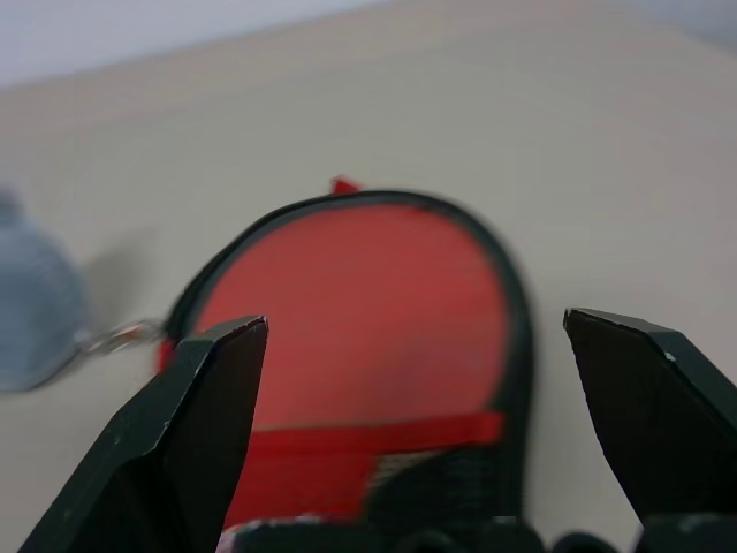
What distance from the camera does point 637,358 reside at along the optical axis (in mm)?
76

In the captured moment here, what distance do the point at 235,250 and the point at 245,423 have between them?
0.179 m

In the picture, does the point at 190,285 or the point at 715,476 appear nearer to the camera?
the point at 715,476

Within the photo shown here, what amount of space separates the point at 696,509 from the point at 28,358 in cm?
25.3

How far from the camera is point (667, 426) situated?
6.9cm

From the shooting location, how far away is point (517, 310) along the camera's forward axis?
7.69 inches

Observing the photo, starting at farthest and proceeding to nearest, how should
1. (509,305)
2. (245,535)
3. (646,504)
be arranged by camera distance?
(509,305) > (646,504) > (245,535)

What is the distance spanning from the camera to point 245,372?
88 mm

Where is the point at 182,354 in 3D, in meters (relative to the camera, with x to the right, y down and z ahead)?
(-0.029, 0.013, 0.074)

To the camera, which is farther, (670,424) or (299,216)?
(299,216)

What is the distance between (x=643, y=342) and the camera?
75 millimetres

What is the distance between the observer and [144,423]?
6.1 cm

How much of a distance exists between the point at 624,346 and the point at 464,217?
16.9 cm

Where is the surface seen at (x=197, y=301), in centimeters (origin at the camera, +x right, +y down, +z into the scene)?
(-8.3, 1.3, 23.0)

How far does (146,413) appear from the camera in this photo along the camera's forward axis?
0.206 feet

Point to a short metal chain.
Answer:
(114, 338)

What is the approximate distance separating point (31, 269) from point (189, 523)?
0.198 meters

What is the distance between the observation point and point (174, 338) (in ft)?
0.701
